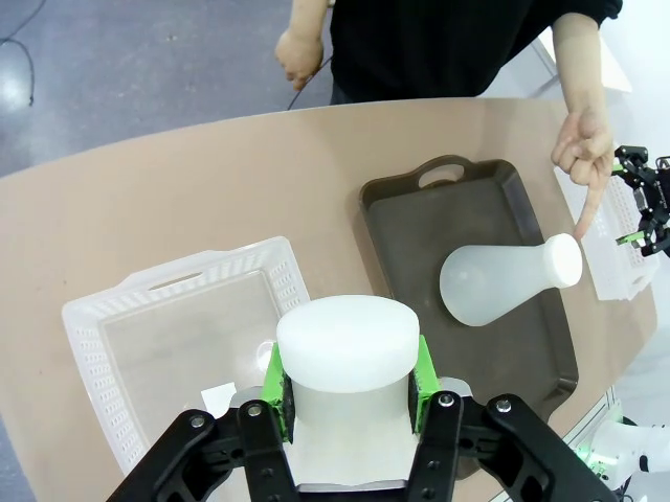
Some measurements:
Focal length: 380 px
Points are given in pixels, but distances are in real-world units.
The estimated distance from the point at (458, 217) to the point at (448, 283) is one hundred ten millimetres.
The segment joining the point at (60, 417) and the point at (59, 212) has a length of two hundred fifteen millimetres.
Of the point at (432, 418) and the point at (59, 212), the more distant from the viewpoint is the point at (59, 212).
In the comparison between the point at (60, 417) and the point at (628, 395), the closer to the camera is the point at (60, 417).
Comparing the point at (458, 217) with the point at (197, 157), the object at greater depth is the point at (458, 217).
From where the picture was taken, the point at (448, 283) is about four hundred forty-three millimetres away.
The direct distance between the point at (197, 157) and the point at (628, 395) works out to one thousand eight hundred forty-three millimetres.
